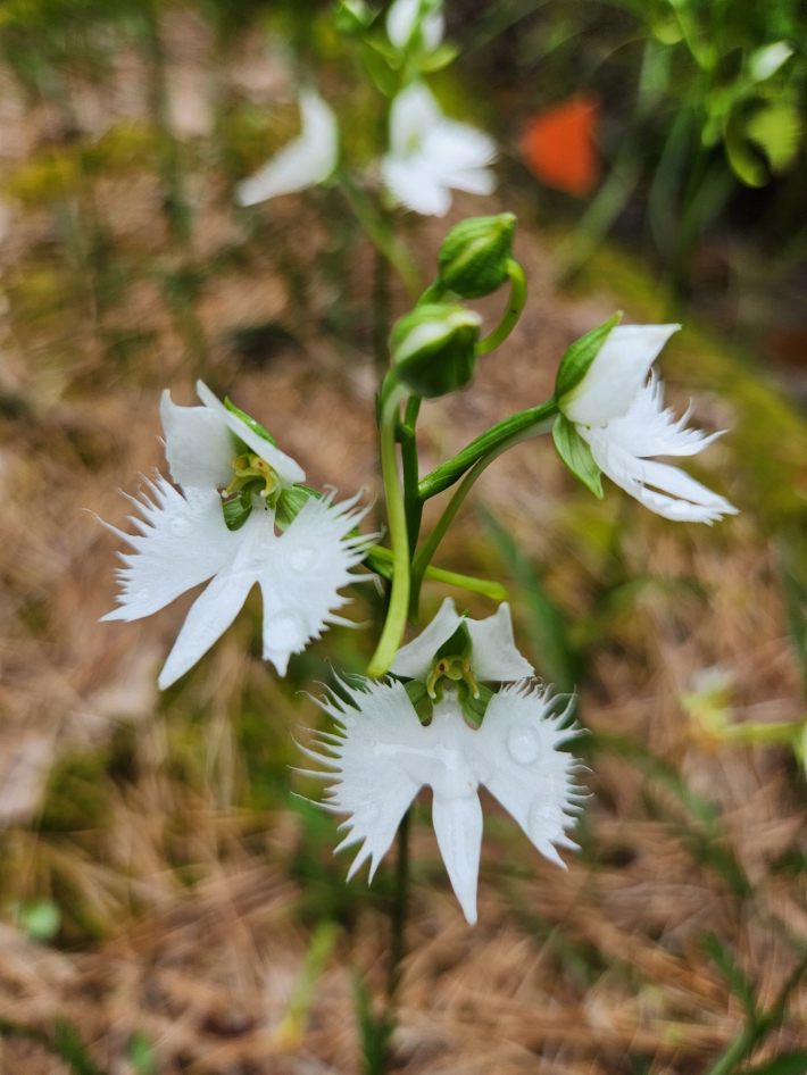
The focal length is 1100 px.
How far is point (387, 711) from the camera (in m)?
0.117
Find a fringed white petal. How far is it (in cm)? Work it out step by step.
Location: (450, 772)
Endpoints: (305, 751), (575, 785)
Span in the image = √((575 − 305)² + (785 − 751)²) = 272 px
Physical span ≈ 2.9 cm
Depth = focal length × physical span ÷ span in the image = 1100 × 2.9 ÷ 272 = 11.7 cm
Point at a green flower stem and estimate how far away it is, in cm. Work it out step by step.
Location: (397, 530)
Endpoints: (381, 675), (392, 380)
Span in the image = √((392 − 381)² + (675 − 380)²) = 295 px
Physical span ≈ 2.9 cm
Depth = focal length × physical span ÷ span in the image = 1100 × 2.9 ÷ 295 = 10.8 cm
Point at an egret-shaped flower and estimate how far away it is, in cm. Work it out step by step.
Location: (235, 538)
Endpoints: (165, 392), (285, 669)
Span in the image = √((285 − 165)² + (669 − 392)²) = 302 px
Physical span ≈ 3.2 cm
Depth = focal length × physical span ÷ span in the image = 1100 × 3.2 ÷ 302 = 11.7 cm
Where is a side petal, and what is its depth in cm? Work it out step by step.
Location: (371, 766)
Endpoints: (371, 880), (373, 682)
Span in the image = √((373 − 371)² + (880 − 682)²) = 198 px
Physical span ≈ 2.1 cm
Depth = focal length × physical span ÷ span in the image = 1100 × 2.1 ÷ 198 = 11.7 cm
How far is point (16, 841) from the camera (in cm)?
18.0
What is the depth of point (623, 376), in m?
0.111
